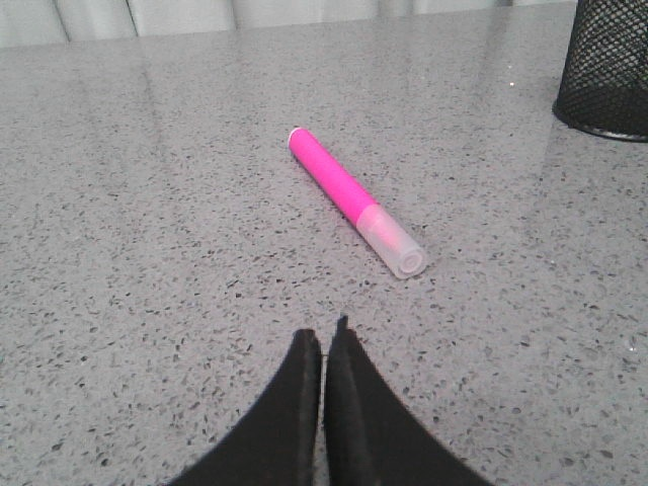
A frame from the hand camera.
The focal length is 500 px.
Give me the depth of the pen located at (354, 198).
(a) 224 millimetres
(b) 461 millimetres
a
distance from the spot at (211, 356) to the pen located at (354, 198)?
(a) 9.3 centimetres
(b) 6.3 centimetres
a
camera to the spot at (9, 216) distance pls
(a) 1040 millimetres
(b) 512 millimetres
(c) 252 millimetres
c
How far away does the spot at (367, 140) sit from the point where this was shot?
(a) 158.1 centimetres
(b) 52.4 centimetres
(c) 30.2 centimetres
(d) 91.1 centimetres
c
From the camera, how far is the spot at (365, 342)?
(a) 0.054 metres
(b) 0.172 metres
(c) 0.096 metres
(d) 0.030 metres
b
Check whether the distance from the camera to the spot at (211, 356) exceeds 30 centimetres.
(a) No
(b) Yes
a
